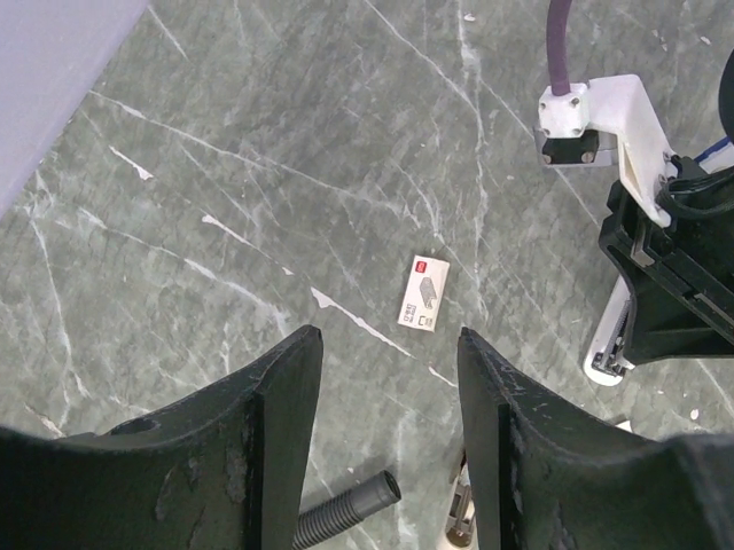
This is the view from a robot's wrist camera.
Measured sideways from the fingers, the position of the small labelled box at <428, 269> is 2.0 cm to the right.
In the pointing direction, the distance still to close between the jaws and the small labelled box at <428, 269> is 16.1 cm.
